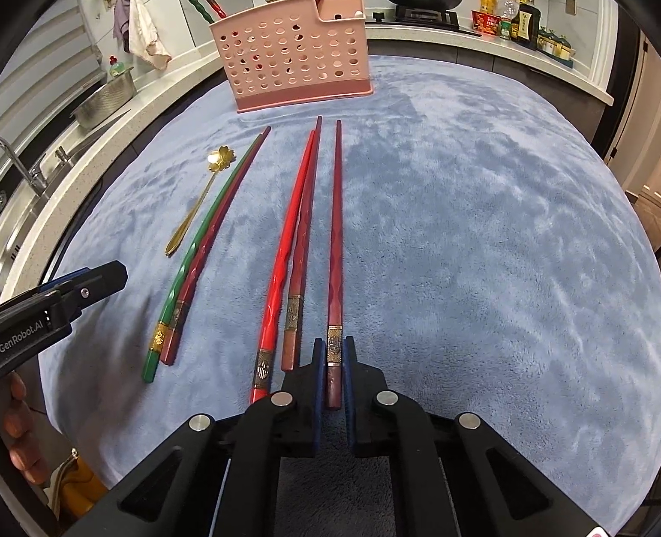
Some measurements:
How far does the camera sit from the dark purple chopstick at 335,233 in centimetres?
Answer:
16 cm
How do the holder at 290,58 and the spoon at 196,204 compare, which is closer to the camera?
Answer:
the spoon
Find the real distance, not the image one, between the holder at 290,58 and the spot at 291,242. Use centimetres.
Answer:
25 cm
Guess how far the spot at 118,210 is from the lens. Use centimetres.
Answer:
23 cm
How far away does the red chopstick at 286,255 sit from the point where this was shot in centimetres?
Answer:
15 cm
In this picture, how far from the camera is the spot at 326,409 in centimetres?
Answer:
11 cm
